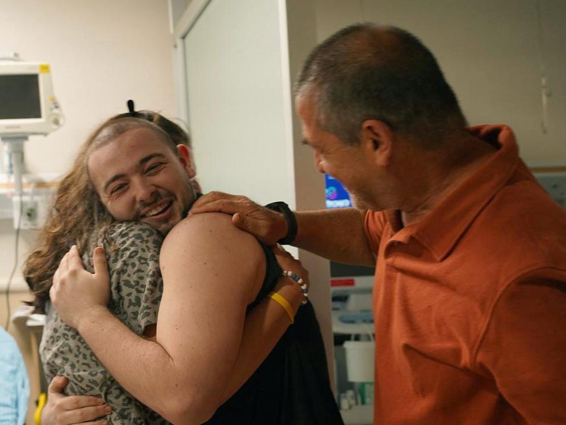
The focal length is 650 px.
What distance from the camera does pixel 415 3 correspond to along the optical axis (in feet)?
10.3

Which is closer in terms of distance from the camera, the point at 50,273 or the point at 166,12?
the point at 50,273

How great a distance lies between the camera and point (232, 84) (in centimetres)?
183

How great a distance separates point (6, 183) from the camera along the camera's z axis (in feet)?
9.17

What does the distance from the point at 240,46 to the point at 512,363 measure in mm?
1163

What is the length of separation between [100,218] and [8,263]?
1.89 meters

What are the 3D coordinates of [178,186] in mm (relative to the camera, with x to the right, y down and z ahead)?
(-184, -46, 1134)

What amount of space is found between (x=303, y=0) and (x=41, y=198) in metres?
1.88

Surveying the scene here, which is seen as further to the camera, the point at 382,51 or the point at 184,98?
the point at 184,98

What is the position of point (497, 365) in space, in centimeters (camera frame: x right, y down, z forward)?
(27, 19, 80)

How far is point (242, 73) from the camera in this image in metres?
1.69

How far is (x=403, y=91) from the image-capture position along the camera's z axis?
921 mm

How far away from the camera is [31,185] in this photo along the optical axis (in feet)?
9.12

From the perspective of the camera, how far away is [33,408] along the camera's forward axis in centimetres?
266

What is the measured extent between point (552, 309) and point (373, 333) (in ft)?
5.59

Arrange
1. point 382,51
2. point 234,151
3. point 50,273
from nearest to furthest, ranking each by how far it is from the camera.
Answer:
point 382,51 < point 50,273 < point 234,151

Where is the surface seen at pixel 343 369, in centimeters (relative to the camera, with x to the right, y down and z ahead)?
(25, 66, 272)

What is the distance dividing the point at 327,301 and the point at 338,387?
1372 mm

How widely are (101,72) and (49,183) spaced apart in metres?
0.55

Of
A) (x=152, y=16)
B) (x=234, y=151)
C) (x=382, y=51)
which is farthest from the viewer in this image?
(x=152, y=16)

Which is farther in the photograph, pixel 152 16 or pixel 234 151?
pixel 152 16

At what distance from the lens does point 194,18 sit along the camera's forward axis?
237 centimetres

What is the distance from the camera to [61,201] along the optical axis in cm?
121
